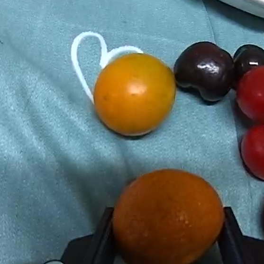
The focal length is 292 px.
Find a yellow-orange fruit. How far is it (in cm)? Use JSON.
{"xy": [134, 93], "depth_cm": 12.0}
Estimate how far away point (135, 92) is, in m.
0.120
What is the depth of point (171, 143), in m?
0.144
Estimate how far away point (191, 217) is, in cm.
9.3
